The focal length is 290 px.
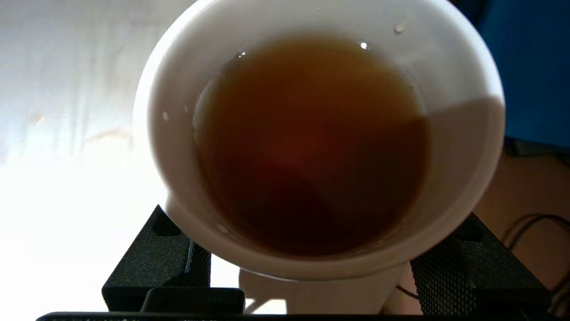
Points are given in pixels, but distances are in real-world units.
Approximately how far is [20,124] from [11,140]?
14 mm

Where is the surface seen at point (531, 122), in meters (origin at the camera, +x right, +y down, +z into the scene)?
(0.413, -0.070, 0.480)

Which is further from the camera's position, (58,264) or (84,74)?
(84,74)

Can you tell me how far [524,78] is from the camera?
1.516 ft

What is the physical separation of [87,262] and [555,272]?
0.676 metres

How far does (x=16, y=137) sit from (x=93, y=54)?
0.093m

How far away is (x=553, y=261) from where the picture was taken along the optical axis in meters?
0.493

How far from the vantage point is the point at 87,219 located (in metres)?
0.213

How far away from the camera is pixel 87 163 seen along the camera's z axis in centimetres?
22.4

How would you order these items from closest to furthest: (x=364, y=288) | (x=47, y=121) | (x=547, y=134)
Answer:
(x=364, y=288)
(x=47, y=121)
(x=547, y=134)

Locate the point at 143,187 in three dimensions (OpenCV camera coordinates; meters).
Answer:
(-0.109, 0.018, 0.216)

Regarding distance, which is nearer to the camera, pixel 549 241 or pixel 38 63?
pixel 38 63

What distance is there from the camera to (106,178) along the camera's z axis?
0.220 meters

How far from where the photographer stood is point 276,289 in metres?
0.191

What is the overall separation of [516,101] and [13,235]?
2.165 ft

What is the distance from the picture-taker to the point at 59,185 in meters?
0.220

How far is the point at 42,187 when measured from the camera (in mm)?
220

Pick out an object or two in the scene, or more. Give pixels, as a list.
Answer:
- small white cup (467,89)
